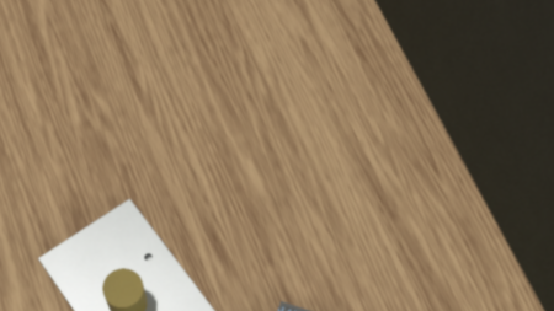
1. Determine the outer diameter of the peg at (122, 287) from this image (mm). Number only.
29
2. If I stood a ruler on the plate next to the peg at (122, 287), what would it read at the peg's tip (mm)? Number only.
36
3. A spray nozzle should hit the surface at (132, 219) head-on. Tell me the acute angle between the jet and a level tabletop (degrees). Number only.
90
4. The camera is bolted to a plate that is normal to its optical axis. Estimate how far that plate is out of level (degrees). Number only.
27
